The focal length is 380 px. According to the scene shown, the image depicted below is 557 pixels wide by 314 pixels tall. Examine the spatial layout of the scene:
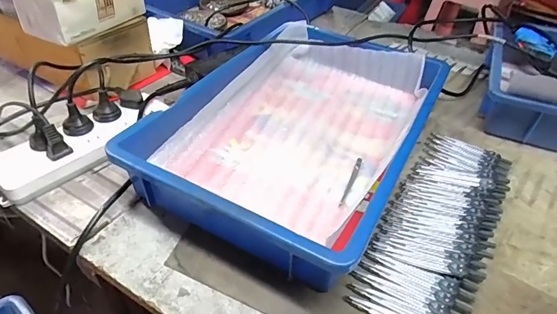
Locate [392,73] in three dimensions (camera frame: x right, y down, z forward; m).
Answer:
(0.185, -0.135, 0.620)

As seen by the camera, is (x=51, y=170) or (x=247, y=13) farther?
(x=247, y=13)

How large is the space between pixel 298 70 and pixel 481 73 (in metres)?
0.332

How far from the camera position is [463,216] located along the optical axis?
437mm

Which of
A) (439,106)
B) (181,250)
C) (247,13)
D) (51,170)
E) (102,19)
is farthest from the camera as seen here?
(247,13)

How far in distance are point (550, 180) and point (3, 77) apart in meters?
0.825

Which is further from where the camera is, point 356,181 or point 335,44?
point 335,44

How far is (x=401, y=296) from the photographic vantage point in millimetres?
372

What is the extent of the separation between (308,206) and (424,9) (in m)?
1.838

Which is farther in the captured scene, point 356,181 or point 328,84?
point 328,84

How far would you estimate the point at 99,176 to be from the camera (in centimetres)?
47.9

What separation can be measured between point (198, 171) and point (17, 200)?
0.657 feet

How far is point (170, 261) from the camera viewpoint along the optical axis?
39.6cm

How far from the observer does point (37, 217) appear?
0.426m

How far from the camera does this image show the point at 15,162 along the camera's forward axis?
449mm

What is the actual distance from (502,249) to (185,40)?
57.3 cm

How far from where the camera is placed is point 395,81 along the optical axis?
2.056 ft

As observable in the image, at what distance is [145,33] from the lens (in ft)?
2.032

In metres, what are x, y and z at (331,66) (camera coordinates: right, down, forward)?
(0.093, -0.158, 0.672)

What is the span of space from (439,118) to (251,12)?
49.8 cm

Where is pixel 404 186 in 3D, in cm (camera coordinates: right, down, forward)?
(16.1, 3.7, 49.0)

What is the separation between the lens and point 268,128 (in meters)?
0.552

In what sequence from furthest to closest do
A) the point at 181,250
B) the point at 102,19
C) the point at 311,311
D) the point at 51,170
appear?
the point at 102,19 → the point at 51,170 → the point at 181,250 → the point at 311,311
